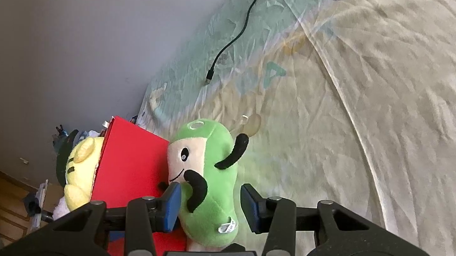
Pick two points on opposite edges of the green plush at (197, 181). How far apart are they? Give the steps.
Physical size ≈ 6.2 cm
Endpoints: (169, 178), (233, 186)
Size in pixels = sqrt((233 - 169)^2 + (186 - 178)^2) = 64 px
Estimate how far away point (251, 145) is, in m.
0.254
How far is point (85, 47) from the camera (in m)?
0.646
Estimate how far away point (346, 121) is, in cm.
17.3
